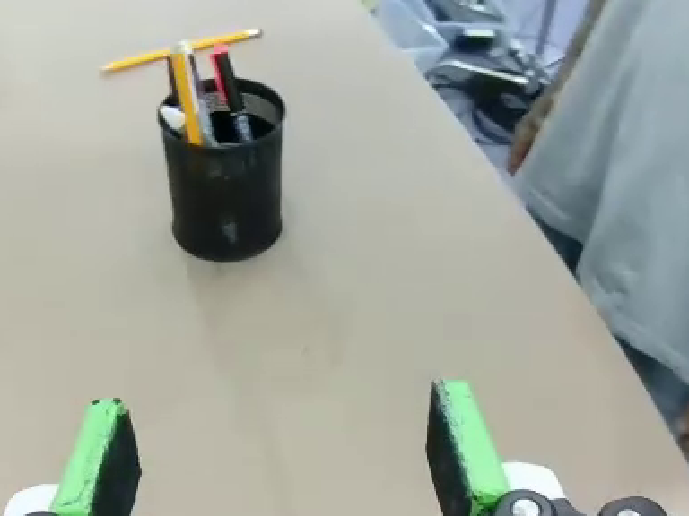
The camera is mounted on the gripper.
Could you work out the distance between the holder seen at (226,174) and the spot at (291,108), in millimetres?
=> 202
I'd like to know which is nearer the camera: the spot at (404,74) or the holder seen at (226,174).
=> holder seen at (226,174)
The spot at (639,407) vs the spot at (291,108), which is nearer the lens?
=> spot at (639,407)
